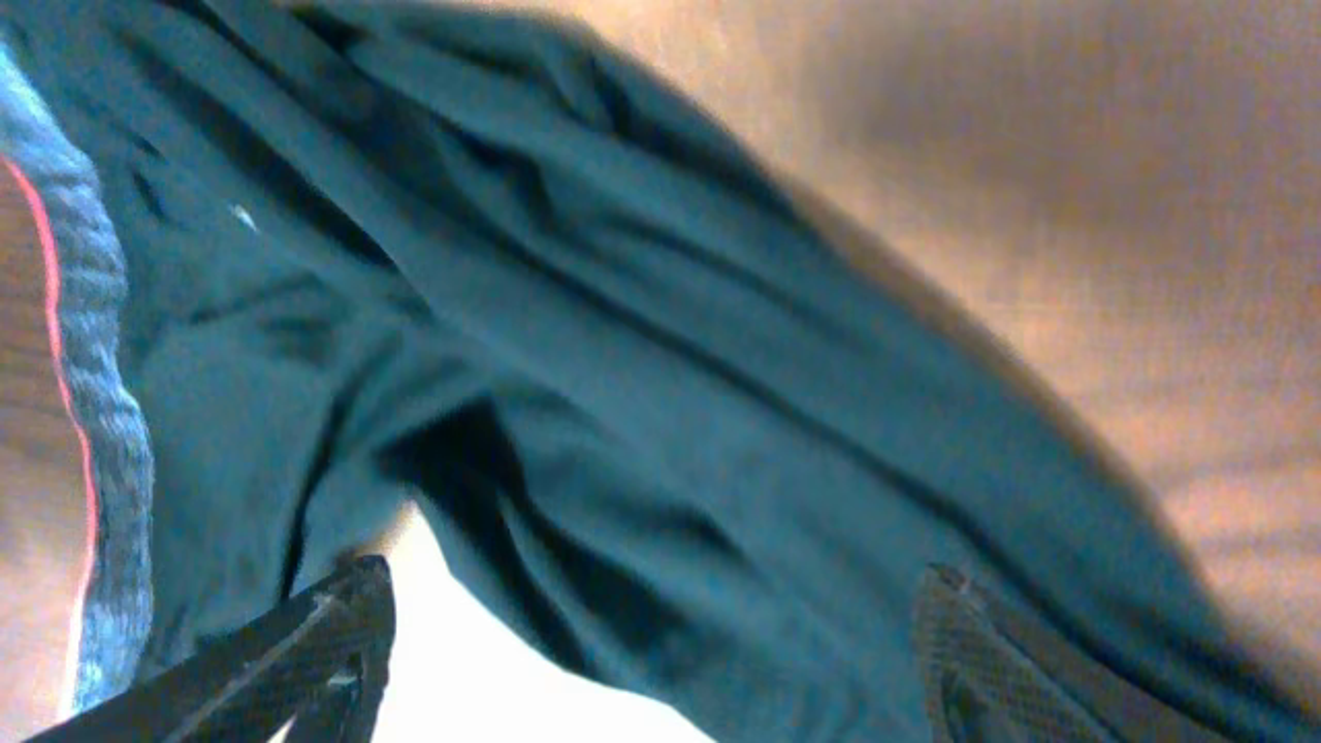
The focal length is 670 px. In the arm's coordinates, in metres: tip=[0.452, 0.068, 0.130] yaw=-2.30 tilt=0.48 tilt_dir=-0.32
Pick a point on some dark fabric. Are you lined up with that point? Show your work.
Dark fabric: pixel (498, 310)
Going straight down, the gripper lands at: (736, 475)
Error right in the image ≈ -0.084 m
Error up in the image ≈ 0.056 m
Image right, in the arm's axes = (cos(yaw), sin(yaw)) = (cos(-2.30), sin(-2.30)) = (-0.666, -0.746)
Image up, in the arm's axes = (-sin(yaw), cos(yaw)) = (0.746, -0.666)
Move = error right · image right + error up · image up = -0.084 · (-0.666, -0.746) + 0.056 · (0.746, -0.666) = (0.098, 0.025) m
Goal = tip + move = (0.452, 0.068) + (0.098, 0.025) = (0.550, 0.093) m
Distance to move = √(0.098² + 0.025²) = 0.101 m
Lined up (within 0.02 m)? 0.101 ≥ 0.02, so no
